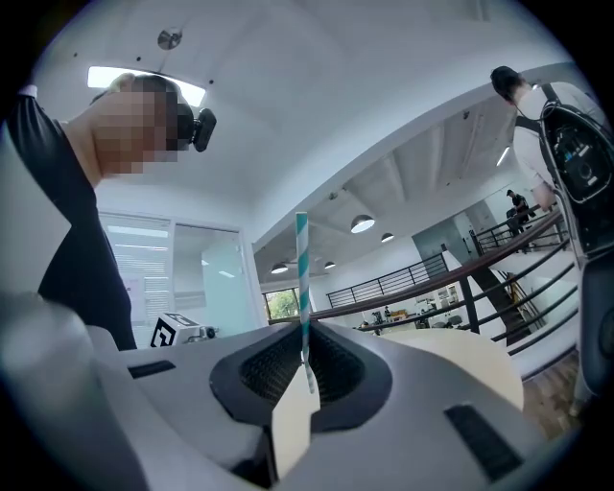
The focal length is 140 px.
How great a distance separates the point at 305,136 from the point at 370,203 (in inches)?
154.60

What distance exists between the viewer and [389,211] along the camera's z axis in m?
5.552

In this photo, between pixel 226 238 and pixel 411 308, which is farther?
pixel 411 308

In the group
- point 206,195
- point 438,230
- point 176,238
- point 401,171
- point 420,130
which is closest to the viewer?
point 420,130

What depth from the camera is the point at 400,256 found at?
17.758ft

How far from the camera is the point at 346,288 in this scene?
6.685 meters

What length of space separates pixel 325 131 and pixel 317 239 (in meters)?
4.380

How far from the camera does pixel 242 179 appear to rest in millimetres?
2367

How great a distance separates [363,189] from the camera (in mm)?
4016

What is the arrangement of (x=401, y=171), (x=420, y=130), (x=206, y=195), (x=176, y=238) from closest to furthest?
(x=420, y=130) → (x=176, y=238) → (x=206, y=195) → (x=401, y=171)

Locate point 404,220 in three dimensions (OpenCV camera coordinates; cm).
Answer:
(400.7, -115.2, 528.2)

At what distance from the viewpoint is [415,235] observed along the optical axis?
520.2 cm

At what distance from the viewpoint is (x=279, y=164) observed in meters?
1.843

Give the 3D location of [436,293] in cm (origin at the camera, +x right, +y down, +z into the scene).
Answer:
(532.2, 189.1, 462.3)

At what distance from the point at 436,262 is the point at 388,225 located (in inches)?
99.41

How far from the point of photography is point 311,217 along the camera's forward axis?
178.08 inches

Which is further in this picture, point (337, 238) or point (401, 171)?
point (337, 238)

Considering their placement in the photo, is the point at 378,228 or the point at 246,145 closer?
the point at 246,145

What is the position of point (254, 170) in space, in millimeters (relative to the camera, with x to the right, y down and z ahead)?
(-921, -1363, 2279)

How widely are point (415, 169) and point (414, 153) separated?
0.744 m

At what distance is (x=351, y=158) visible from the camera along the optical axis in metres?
1.156

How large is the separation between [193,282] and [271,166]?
6.186ft

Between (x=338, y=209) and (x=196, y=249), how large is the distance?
3976 millimetres
